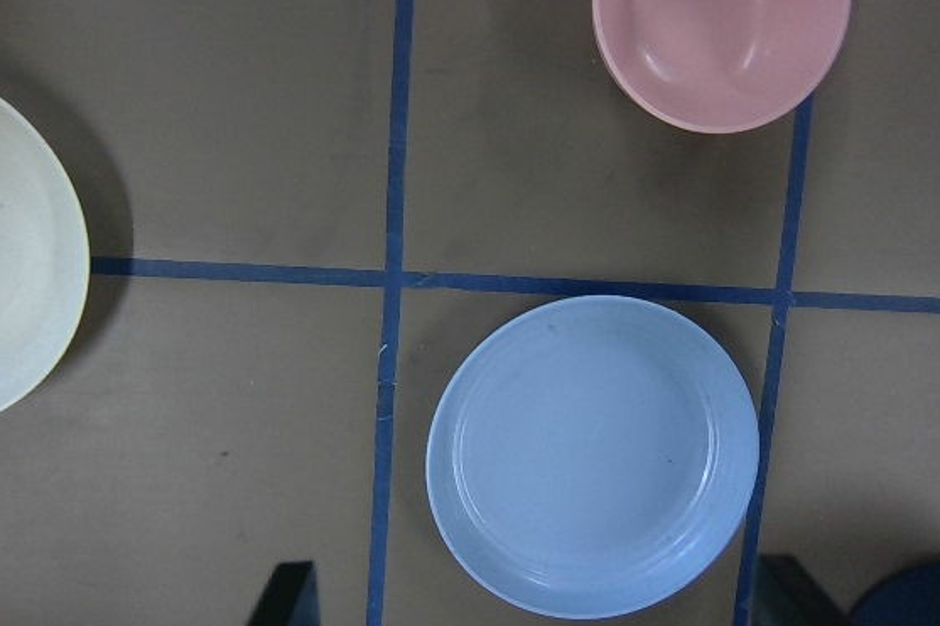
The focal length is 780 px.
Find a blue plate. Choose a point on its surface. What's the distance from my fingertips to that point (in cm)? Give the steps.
Where the fingertips would meet: at (530, 582), depth ≈ 16.0 cm
Blue plate: at (594, 436), depth ≈ 48.5 cm
Ahead = object depth − fingertip depth = 48.5 − 16.0 = 32.5 cm
Right of the fingertips ≈ 6.4 cm
Down from the fingertips ≈ 2.6 cm
Straight-line distance = √(ahead² + right² + down²) = √(32.5² + 6.4² + 2.6²) = 33.2 cm
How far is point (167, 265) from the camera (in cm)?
45.0
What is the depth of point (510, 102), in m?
0.454
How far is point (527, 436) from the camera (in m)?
0.481
